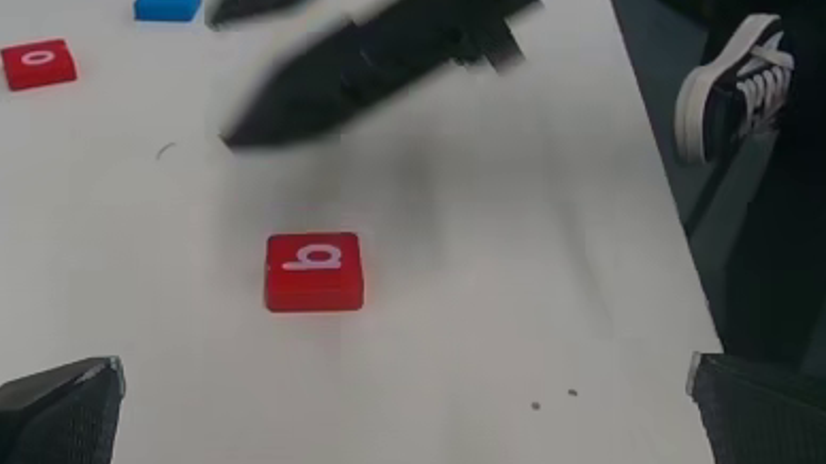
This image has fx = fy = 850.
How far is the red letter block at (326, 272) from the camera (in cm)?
27.4
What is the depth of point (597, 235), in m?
0.293
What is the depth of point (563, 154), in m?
0.332
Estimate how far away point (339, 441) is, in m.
0.225
